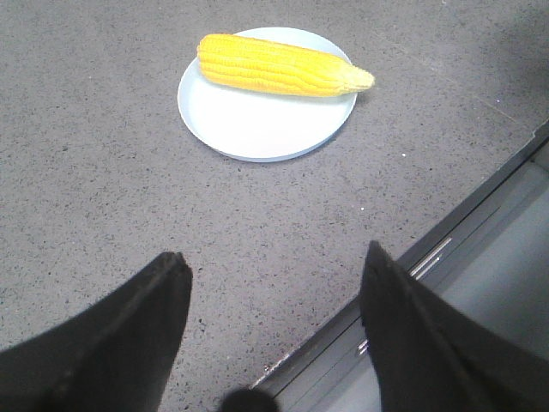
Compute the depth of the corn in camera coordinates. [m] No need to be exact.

Approx. 0.40 m.

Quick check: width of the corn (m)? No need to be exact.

Approx. 0.05 m.

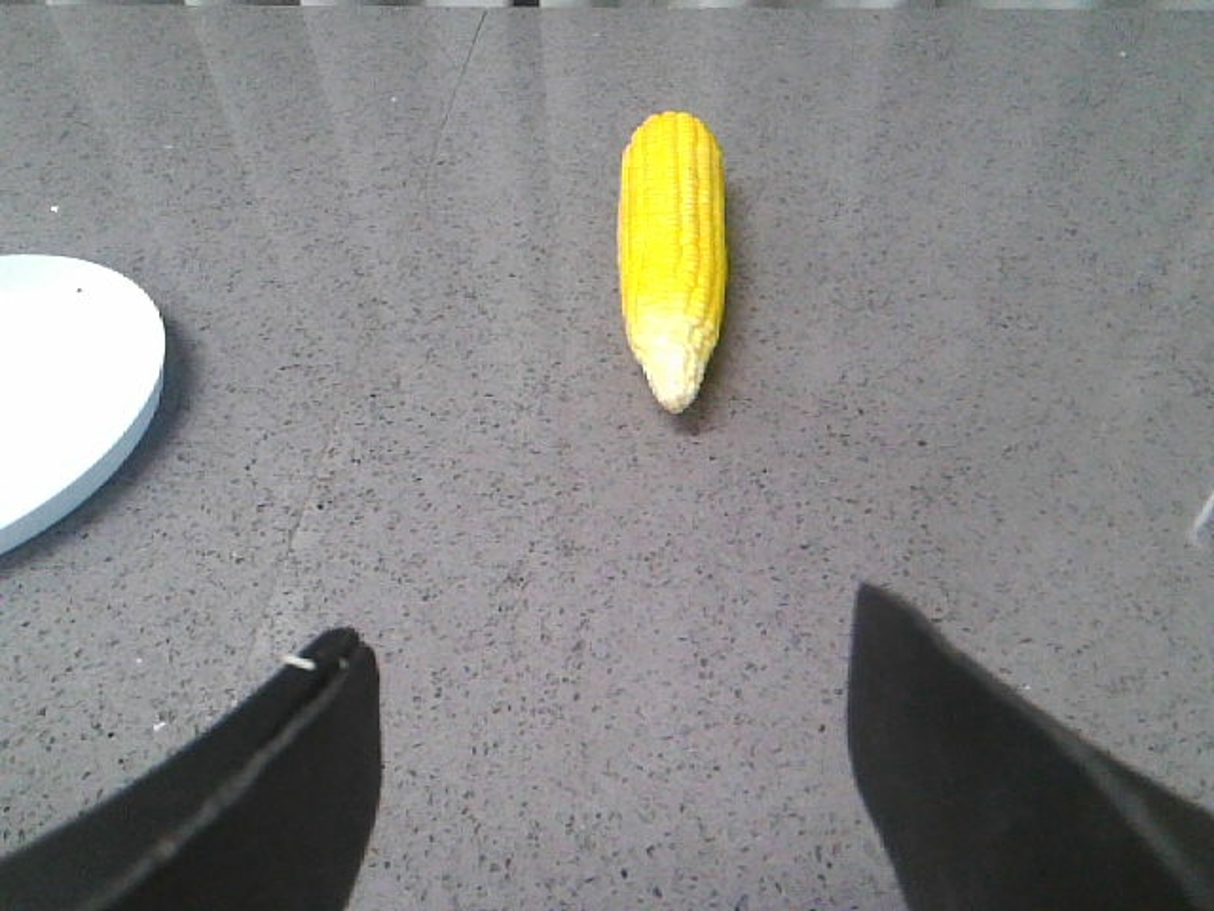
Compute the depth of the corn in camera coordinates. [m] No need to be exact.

Approx. 0.42 m.

